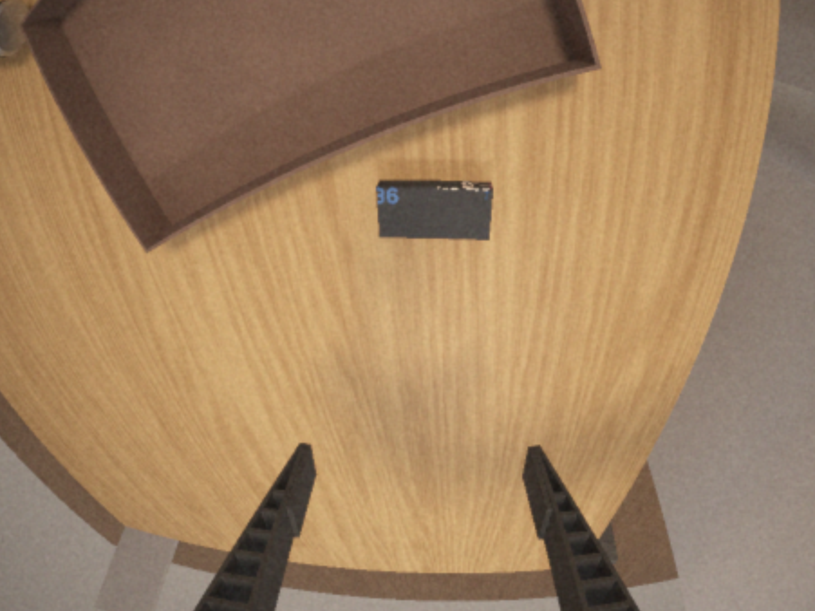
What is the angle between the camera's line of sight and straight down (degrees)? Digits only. 36
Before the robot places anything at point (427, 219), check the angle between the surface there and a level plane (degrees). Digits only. 0
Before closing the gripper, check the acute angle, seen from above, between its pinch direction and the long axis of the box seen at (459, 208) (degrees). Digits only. 1
